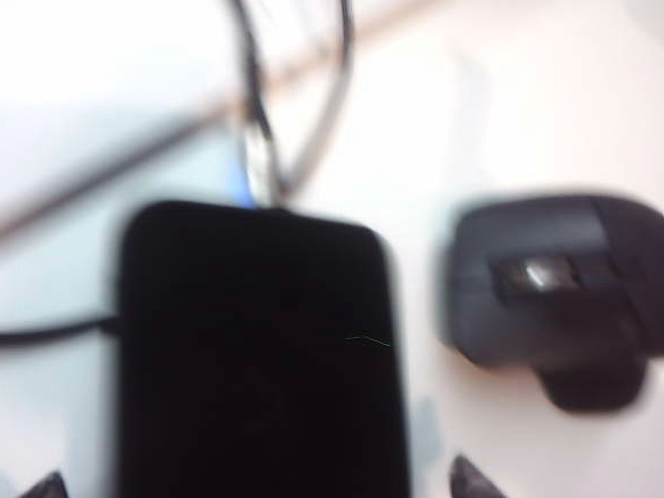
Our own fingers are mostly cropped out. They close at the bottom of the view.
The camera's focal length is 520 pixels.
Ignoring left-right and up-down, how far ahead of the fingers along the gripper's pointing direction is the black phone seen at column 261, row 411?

About 0.035 m

